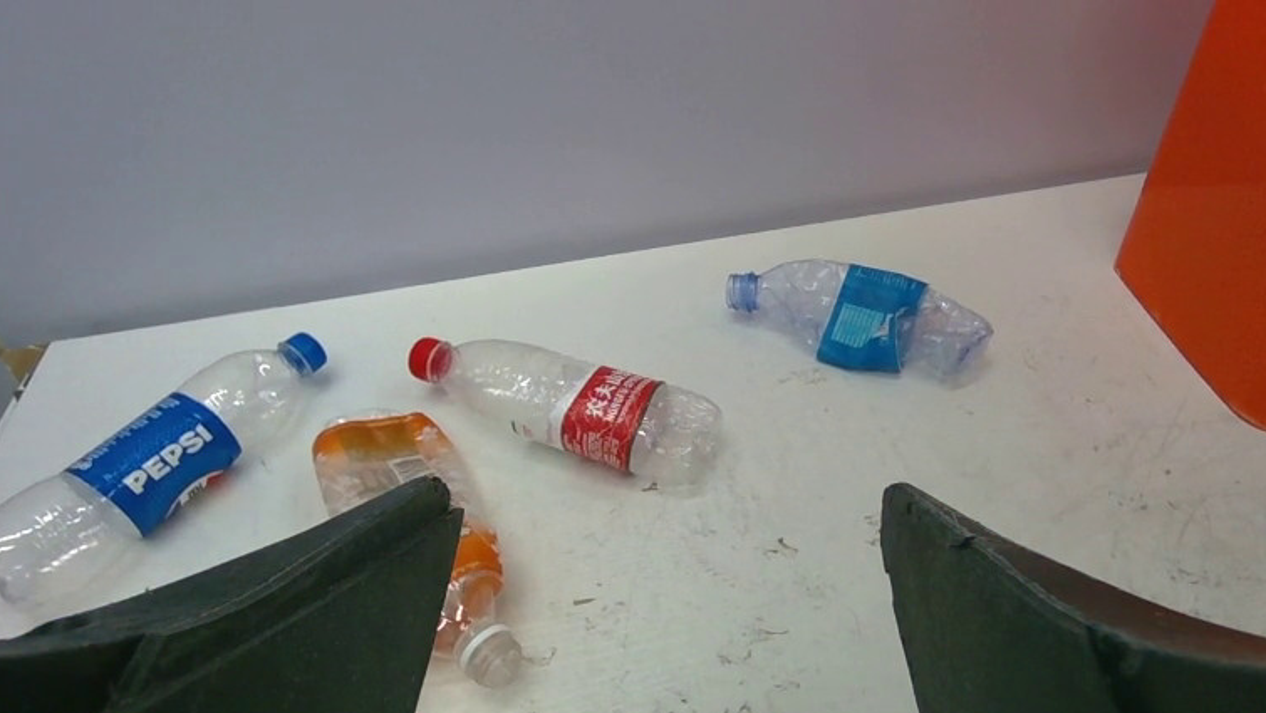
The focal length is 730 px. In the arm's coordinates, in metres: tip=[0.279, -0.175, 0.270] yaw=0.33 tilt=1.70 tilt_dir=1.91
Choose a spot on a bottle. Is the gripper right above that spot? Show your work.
Bottle: pixel (77, 519)
Where the gripper would land: below the picture
Error right in the picture ≈ -0.354 m
Error up in the picture ≈ 0.158 m
Picture right, in the arm's axes = (cos(yaw), sin(yaw)) = (cos(0.33), sin(0.33)) = (0.946, 0.324)
Picture up, in the arm's axes = (-sin(yaw), cos(yaw)) = (-0.324, 0.946)
Move = error right × picture right + error up × picture up = -0.354 × (0.946, 0.324) + 0.158 × (-0.324, 0.946) = (-0.386, 0.035) m
Goal = tip + move = (0.279, -0.175) + (-0.386, 0.035) = (-0.107, -0.140) m
Length of the move = √((-0.386)² + 0.035²) = 0.388 m
Lined up (within 0.02 m)? 0.388 ≥ 0.02, so no
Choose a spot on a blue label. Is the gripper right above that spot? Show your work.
Blue label: pixel (151, 465)
Where the gripper would land: below the picture
Error right in the picture ≈ -0.324 m
Error up in the picture ≈ 0.192 m
Picture right, in the arm's axes = (cos(yaw), sin(yaw)) = (cos(0.33), sin(0.33)) = (0.946, 0.324)
Picture up, in the arm's axes = (-sin(yaw), cos(yaw)) = (-0.324, 0.946)
Move = error right × picture right + error up × picture up = -0.324 × (0.946, 0.324) + 0.192 × (-0.324, 0.946) = (-0.369, 0.077) m
Goal = tip + move = (0.279, -0.175) + (-0.369, 0.077) = (-0.090, -0.098) m
Length of the move = √((-0.369)² + 0.077²) = 0.377 m
Lined up (within 0.02 m)? 0.377 ≥ 0.02, so no
